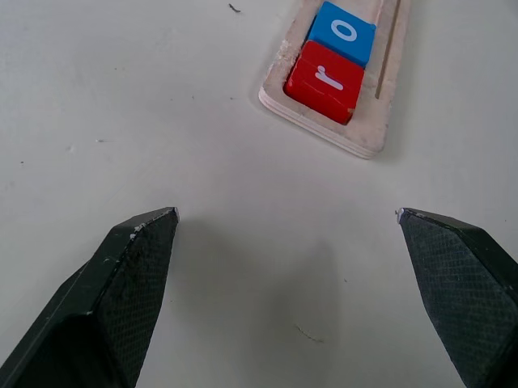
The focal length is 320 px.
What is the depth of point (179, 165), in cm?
11.6
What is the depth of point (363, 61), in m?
0.15
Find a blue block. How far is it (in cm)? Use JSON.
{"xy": [348, 35], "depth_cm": 15.3}
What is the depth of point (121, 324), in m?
0.06
